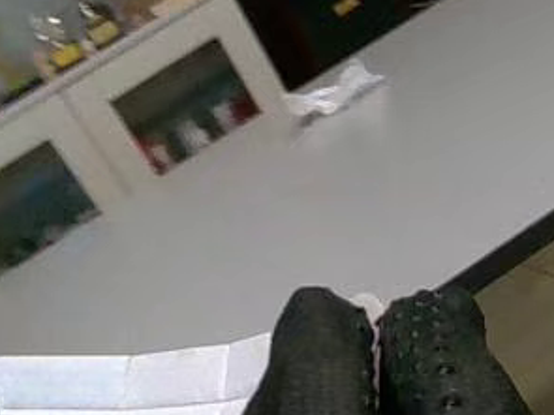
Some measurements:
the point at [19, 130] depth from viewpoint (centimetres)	132
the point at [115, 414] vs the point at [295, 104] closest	point at [115, 414]
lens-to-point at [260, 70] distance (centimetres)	141
